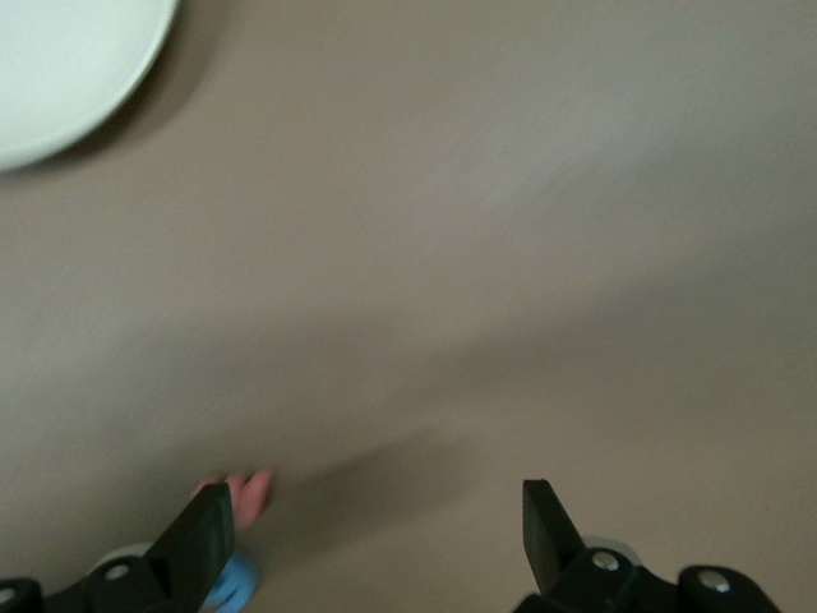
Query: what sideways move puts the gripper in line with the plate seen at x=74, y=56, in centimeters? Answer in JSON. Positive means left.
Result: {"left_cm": 14.5}
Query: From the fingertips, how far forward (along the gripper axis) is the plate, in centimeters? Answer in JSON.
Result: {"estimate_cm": 8.5}
